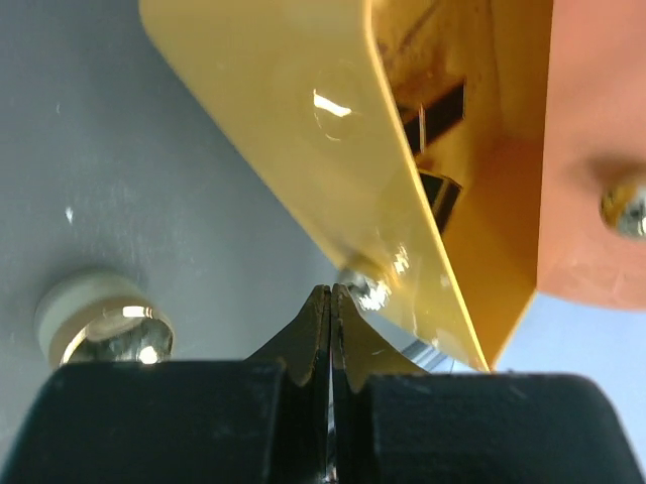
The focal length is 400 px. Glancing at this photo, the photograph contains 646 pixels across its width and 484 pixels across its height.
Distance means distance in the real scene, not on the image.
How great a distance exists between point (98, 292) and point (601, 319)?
0.617 m

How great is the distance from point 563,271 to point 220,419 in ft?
0.693

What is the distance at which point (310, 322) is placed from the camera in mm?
103

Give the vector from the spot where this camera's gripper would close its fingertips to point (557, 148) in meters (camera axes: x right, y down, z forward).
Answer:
(0.087, -0.055, 0.001)

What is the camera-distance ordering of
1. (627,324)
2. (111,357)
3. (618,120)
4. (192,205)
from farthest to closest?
(627,324)
(192,205)
(111,357)
(618,120)

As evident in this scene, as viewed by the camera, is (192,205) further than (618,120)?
Yes

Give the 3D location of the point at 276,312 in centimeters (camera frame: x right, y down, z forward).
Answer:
(-4.5, 6.0, 33.9)

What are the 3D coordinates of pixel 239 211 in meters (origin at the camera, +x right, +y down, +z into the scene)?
(-0.061, -0.022, 0.272)

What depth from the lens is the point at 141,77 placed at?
198 millimetres

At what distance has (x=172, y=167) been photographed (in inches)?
8.93

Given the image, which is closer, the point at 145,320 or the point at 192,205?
the point at 145,320

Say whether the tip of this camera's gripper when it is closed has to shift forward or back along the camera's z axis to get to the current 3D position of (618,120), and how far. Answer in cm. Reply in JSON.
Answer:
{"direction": "back", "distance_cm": 2.1}

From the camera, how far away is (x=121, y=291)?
208 millimetres

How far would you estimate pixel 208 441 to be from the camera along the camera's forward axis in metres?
0.030

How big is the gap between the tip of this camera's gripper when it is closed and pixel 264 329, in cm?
20.3

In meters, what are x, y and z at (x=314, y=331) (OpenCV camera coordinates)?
(-0.003, 0.022, 0.097)

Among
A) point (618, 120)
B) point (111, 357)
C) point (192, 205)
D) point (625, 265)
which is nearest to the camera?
point (618, 120)

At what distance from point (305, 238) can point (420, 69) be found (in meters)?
0.176

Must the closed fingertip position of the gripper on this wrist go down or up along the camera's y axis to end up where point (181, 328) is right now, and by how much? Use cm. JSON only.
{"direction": "down", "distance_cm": 4.0}

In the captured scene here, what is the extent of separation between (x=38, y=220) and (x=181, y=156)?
78 millimetres

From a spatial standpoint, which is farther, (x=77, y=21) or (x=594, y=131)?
(x=77, y=21)

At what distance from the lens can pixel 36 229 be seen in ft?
0.623

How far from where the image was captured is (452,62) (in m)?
0.201

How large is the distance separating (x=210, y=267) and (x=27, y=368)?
11.4cm

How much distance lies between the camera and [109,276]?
0.218m

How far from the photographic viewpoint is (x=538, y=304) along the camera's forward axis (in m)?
0.608

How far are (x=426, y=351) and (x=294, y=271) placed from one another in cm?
38.1
